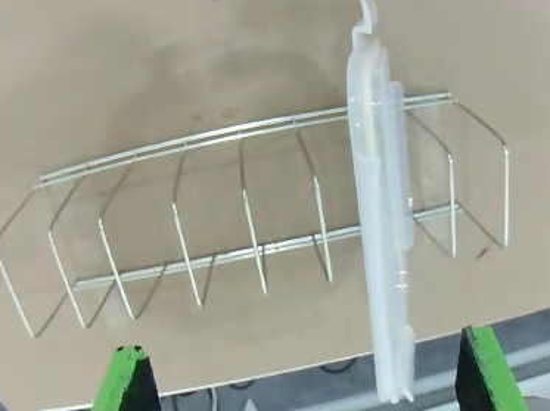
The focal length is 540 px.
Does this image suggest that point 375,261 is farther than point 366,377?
No

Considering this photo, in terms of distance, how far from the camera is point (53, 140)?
14.28 inches

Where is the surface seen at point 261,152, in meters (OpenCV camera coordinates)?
(-0.009, -0.037, 0.370)

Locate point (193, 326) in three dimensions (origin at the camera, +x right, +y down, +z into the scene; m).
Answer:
(-0.065, 0.095, 0.415)

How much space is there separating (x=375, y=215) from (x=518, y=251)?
8.47 inches

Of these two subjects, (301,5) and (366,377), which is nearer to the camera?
(301,5)

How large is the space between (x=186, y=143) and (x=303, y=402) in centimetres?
142.3

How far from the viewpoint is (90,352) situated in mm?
423

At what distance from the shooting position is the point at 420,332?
41.8 centimetres

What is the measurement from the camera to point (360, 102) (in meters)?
0.233

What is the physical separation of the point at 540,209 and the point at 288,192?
0.196 metres

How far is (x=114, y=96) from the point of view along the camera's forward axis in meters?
0.355

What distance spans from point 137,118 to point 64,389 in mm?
254

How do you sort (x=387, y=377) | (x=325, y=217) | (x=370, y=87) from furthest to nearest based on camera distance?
(x=325, y=217) > (x=387, y=377) > (x=370, y=87)

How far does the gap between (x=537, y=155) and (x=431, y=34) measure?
12.3 centimetres

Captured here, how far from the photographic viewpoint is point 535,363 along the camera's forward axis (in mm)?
1650

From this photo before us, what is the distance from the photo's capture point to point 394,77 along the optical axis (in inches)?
13.80

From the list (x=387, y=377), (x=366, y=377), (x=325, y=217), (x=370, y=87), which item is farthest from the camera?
(x=366, y=377)

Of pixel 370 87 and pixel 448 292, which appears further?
pixel 448 292

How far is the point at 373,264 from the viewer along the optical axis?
0.806 ft

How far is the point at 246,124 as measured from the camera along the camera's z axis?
14.21 inches

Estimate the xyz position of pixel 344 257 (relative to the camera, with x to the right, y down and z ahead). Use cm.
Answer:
(5.2, 3.8, 39.6)
